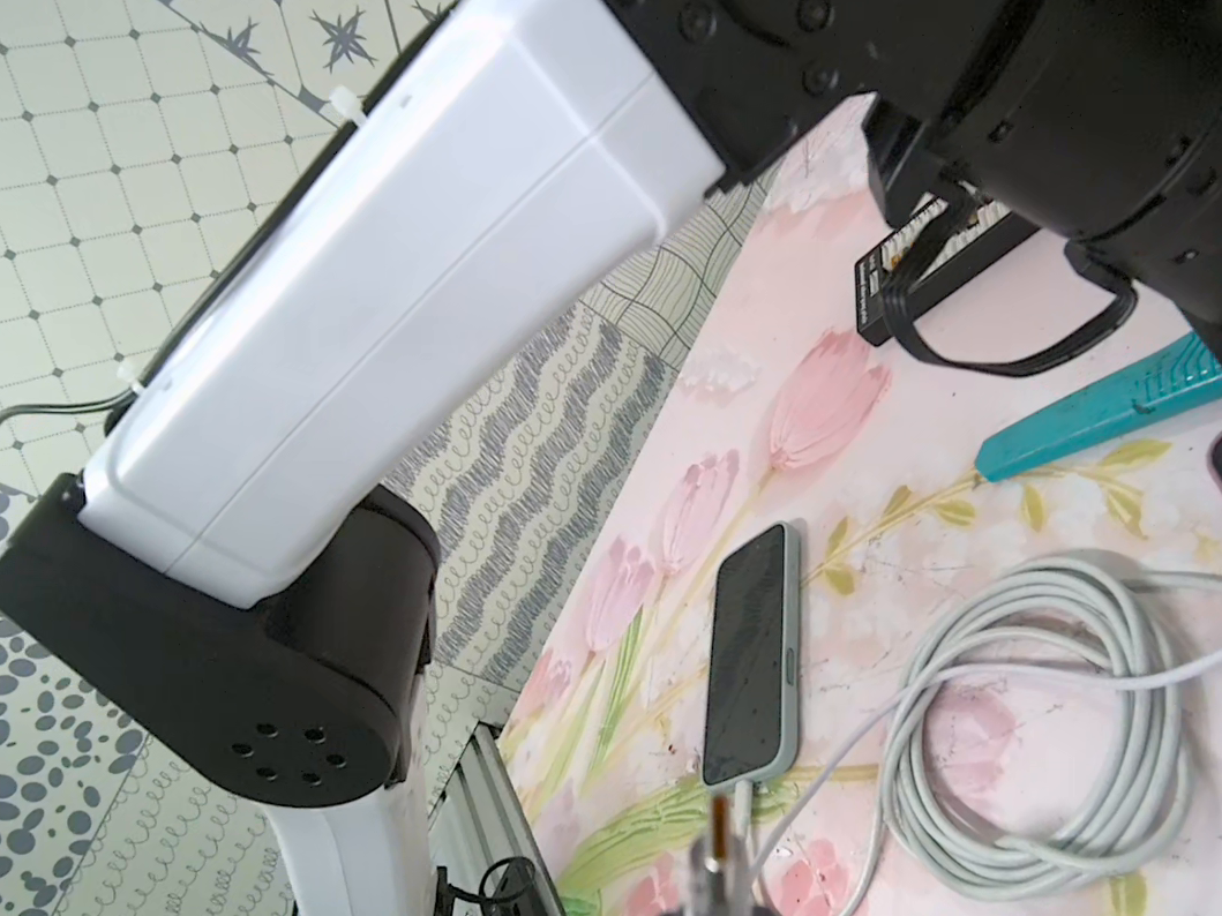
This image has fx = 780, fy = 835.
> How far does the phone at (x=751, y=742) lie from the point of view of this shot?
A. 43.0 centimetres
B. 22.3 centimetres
A
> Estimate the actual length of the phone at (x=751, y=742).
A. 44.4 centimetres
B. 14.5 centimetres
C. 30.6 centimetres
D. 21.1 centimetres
B
